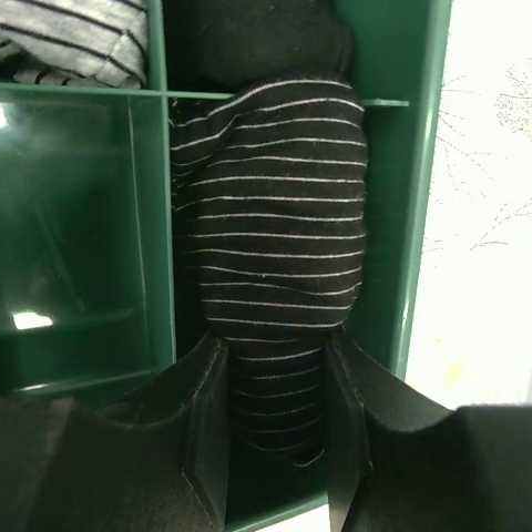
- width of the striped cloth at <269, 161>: 48 millimeters
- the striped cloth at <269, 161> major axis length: 99 millimeters
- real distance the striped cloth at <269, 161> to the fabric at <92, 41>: 47 millimeters
